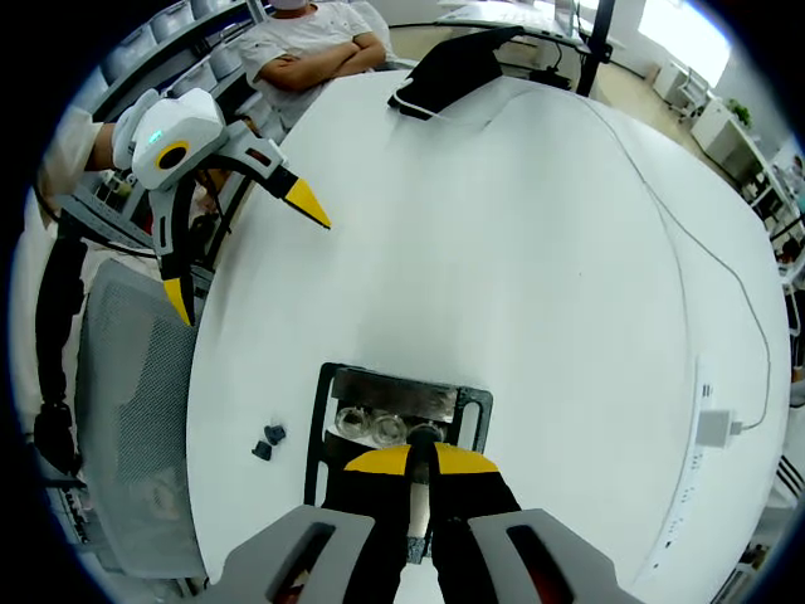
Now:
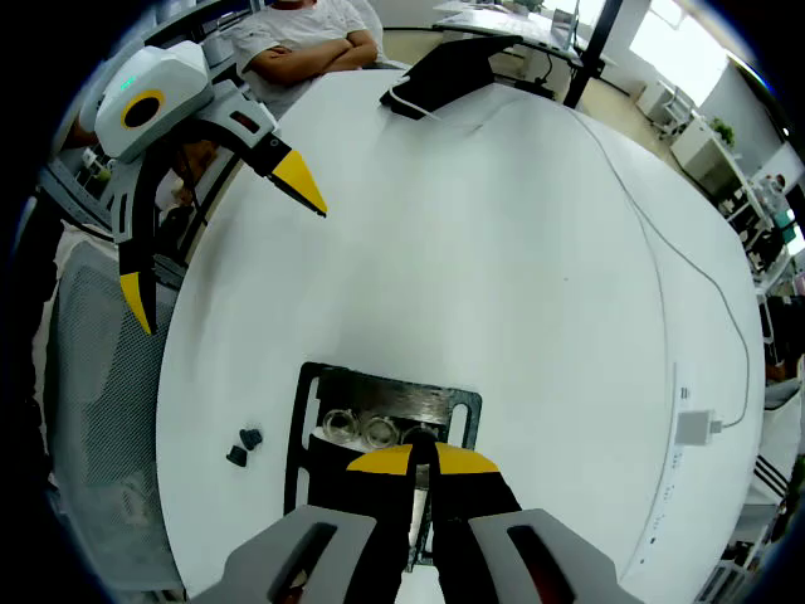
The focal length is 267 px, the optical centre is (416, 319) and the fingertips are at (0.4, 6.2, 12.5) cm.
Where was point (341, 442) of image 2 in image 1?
[353, 437]
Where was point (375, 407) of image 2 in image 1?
[388, 405]
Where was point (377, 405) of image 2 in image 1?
[390, 403]
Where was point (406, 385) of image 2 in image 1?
[416, 384]
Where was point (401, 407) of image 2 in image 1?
[412, 405]
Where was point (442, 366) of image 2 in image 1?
[453, 365]
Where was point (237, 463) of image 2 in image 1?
[262, 457]
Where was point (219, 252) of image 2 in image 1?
[242, 261]
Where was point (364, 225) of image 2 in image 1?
[376, 229]
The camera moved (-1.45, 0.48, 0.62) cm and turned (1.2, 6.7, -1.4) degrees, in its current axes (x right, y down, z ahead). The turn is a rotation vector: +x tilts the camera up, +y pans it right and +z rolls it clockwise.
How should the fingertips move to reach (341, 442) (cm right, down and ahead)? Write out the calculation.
Same point in image 1: (353, 437)
Lens distortion: small
With the camera's turn undone = (353, 437) rotated by (-1.2, -6.7, 1.4) degrees = (315, 446)
Shift in x = 315 - 341 = -26 px
Pixels from centre = 315 - 416 = -101 px
Depth = (focal length × move right - pixels from centre × move ahead) / shift = (267 × (-1.45) - (-101) × 0.62) / (-26) = (-387.15 - (-62.62)) / (-26) = -324.53 / (-26) = 12.5 cm
Right of the camera ≈ -3.9 cm
Down from the camera ≈ 6.4 cm
From the fingertips = (right, down, depth) - fingertips = (-3.9, 6.4, 12.5) - (0.4, 6.2, 12.5) = (-4.3, 0.2, 0.0) cm
Between the fingers? maybe
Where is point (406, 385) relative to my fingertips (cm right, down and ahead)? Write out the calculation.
Same point in image 1: (416, 384)
Lens distortion: small
With the camera's turn undone = (416, 384) rotated by (-1.2, -6.7, 1.4) degrees = (383, 390)
Shift in x = 383 - 406 = -23 px
Pixels from centre = 383 - 416 = -33 px
Depth = (focal length × move right - pixels from centre × move ahead) / shift = (267 × (-1.45) - (-33) × 0.62) / (-23) = (-387.15 - (-20.46)) / (-23) = -366.69 / (-23) = 15.9 cm
Right of the camera = (x - centre x) × depth / focal length = (406 - 416) × 15.9 / 267 = -0.6 cm
Down from the camera = (y - centre y) × depth / focal length = (385 - 319) × 15.9 / 267 = 3.9 cm
From the fingertips = (right, down, depth) - fingertips = (-0.6, 3.9, 15.9) - (0.4, 6.2, 12.5) = (-1.0, -2.3, 3.4) cm
Between the fingers? no
